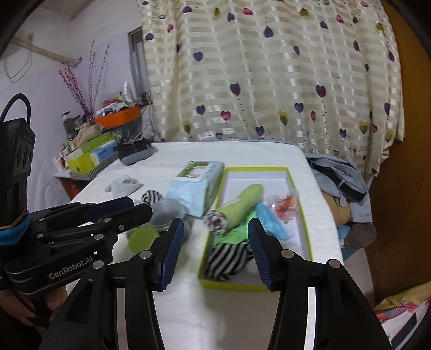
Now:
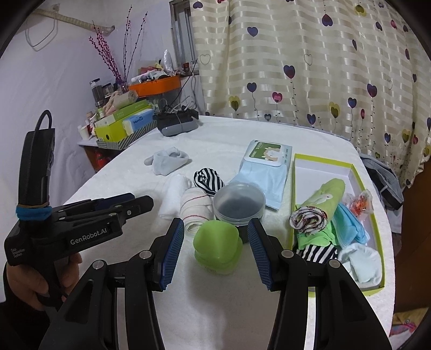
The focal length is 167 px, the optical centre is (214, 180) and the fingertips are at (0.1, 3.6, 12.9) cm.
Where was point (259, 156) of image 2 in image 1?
[184, 175]
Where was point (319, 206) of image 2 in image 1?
[220, 209]
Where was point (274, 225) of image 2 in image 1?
[201, 230]
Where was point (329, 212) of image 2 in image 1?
[231, 213]
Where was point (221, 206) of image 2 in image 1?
[154, 219]
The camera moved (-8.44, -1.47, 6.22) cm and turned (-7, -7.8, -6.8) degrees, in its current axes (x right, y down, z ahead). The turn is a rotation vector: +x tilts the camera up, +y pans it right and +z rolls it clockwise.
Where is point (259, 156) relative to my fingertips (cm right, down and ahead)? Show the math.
Match in image 1: (184, 175)
Lens distortion: small
Corrected for the turn = (184, 175) rotated by (7, 7.8, 6.8) degrees = (209, 152)
Parallax in x = 209 - 259 = -50 px
Pixels from centre = 209 - 214 = -5 px
Depth = (focal length × move right - pixels from centre × move ahead) / parallax = (167 × (-8.44) - (-5) × 6.22) / (-50) = (-1409.48 - (-31.1)) / (-50) = -1378.38 / (-50) = 27.6 cm
Right of the camera ≈ 7.7 cm
Down from the camera ≈ -4.1 cm
Offset = (right, down, depth) - fingertips = (7.7, -4.1, 27.6) - (0.1, 3.6, 12.9) = (7.6, -7.7, 14.7) cm
Between the fingers? no
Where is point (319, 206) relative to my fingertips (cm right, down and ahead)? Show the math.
Match in image 1: (220, 209)
Lens distortion: too large to triangulate
Depth ≈ 16.2 cm
Right of the camera ≈ 12.1 cm
Down from the camera ≈ 3.0 cm
Offset = (right, down, depth) - fingertips = (12.1, 3.0, 16.2) - (0.1, 3.6, 12.9) = (12.0, -0.6, 3.3) cm
Between the fingers? no
